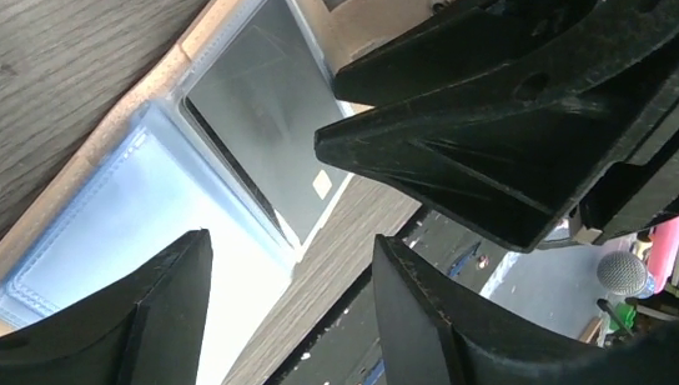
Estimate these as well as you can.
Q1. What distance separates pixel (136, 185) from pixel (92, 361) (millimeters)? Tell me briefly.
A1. About 98 millimeters, straight-line.

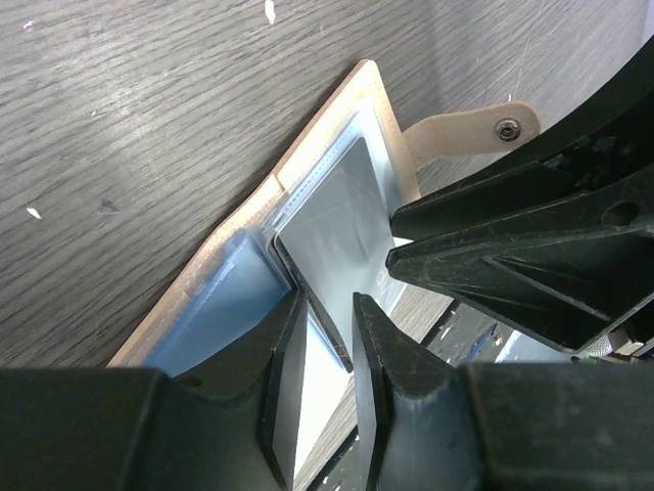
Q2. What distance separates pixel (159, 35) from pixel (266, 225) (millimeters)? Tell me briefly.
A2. About 58 millimeters, straight-line.

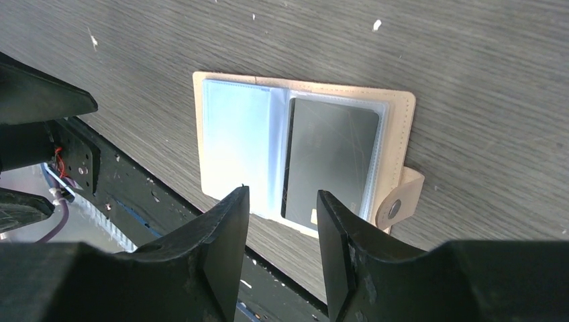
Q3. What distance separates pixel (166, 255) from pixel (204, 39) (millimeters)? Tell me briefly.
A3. About 188 millimeters, straight-line.

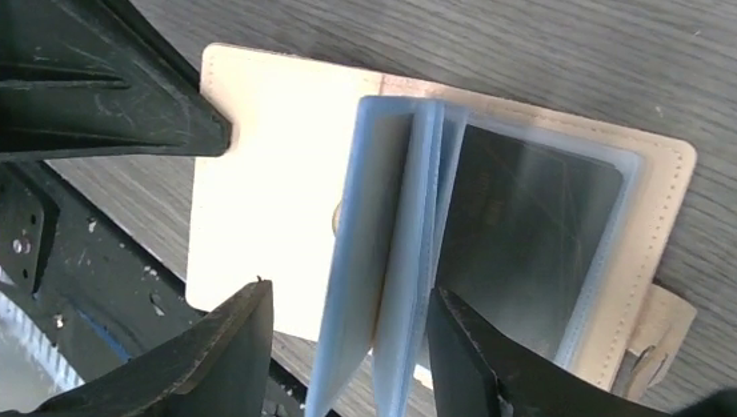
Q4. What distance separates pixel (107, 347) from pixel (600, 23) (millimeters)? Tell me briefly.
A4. About 297 millimeters, straight-line.

